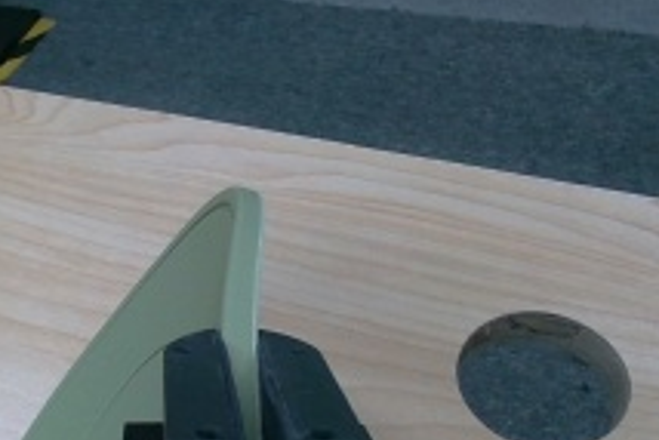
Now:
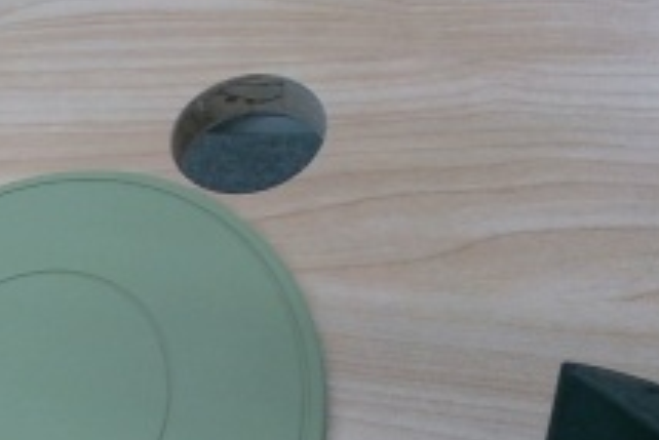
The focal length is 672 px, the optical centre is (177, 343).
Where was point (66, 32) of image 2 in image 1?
[347, 213]
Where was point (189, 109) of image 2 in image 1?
[476, 332]
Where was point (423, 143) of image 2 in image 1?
out of view
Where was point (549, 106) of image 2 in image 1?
out of view
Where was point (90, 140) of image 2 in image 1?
[369, 341]
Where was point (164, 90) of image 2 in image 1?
[451, 306]
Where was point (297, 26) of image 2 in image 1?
[600, 268]
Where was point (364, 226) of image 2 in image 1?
out of view
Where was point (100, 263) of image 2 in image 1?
out of view
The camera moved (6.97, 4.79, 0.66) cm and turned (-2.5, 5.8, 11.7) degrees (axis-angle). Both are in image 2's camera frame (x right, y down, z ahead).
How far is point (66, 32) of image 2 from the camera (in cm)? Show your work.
Match in image 1: (347, 213)
Lens distortion: small
Corrected for the turn = (347, 213) rotated by (2.5, -5.8, -11.7) degrees = (246, 160)
Disparity in x = 246 - 66 = 180 px
Pixels from centre = 246 - 177 = 69 px
Depth = (focal length * move right - pixels from centre * move ahead) / disparity = (672 * 6.97 - 69 * 0.66) / 180 = (4683.84 - 45.54) / 180 = 4638.3 / 180 = 25.8 cm
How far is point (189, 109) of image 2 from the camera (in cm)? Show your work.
Match in image 1: (476, 332)
Lens distortion: small
Corrected for the turn = (476, 332) rotated by (2.5, -5.8, -11.7) degrees = (388, 252)
Disparity in x = 388 - 189 = 199 px
Pixels from centre = 388 - 177 = 211 px
Depth = (focal length * move right - pixels from centre * move ahead) / disparity = (672 * 6.97 - 211 * 0.66) / 199 = (4683.84 - 139.26) / 199 = 4544.58 / 199 = 22.8 cm
